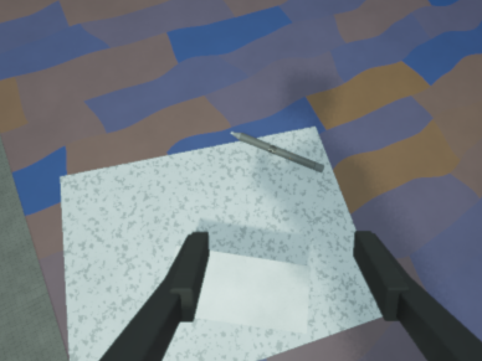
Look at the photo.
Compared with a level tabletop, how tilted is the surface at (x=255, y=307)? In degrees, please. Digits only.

0

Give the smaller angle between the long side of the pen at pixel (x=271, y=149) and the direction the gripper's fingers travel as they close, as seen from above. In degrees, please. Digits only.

21

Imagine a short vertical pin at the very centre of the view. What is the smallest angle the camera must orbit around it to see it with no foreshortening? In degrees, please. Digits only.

70

